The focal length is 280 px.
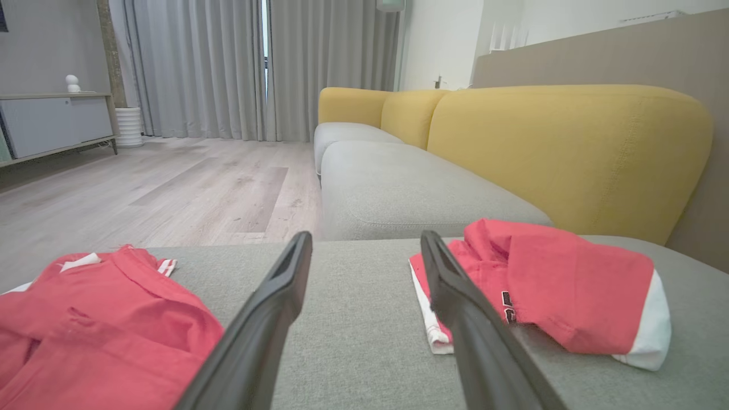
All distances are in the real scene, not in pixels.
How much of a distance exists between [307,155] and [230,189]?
1180 mm

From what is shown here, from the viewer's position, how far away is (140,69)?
2.864 metres

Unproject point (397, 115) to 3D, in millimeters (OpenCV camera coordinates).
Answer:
(255, -797, 2149)

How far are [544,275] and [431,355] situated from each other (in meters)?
0.143

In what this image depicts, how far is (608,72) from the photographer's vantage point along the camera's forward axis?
2.989 ft

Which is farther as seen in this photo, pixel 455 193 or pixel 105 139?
pixel 105 139

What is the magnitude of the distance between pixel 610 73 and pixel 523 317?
1.118m

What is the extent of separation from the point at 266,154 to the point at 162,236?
1.655 m

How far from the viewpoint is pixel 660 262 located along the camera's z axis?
439 mm

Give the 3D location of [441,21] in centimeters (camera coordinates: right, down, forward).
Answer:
(59.0, -151.8, 210.1)

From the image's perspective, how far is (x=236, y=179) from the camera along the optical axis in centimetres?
188.5

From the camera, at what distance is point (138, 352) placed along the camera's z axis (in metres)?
0.170

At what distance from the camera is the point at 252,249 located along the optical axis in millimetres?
392

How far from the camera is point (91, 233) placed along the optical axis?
1.087 meters

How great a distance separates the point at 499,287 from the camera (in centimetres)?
28.6

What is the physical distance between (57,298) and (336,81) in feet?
11.521

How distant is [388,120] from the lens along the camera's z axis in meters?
2.405

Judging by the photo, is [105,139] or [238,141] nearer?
[105,139]

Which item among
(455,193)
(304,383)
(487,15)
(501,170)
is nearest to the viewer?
(304,383)

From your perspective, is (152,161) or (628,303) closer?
(628,303)

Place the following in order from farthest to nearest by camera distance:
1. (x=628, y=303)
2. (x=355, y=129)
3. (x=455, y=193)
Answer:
(x=355, y=129) → (x=455, y=193) → (x=628, y=303)

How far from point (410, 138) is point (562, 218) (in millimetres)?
1245

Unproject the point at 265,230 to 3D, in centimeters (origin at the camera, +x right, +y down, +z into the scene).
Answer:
(-43.9, 5.6, 122.6)
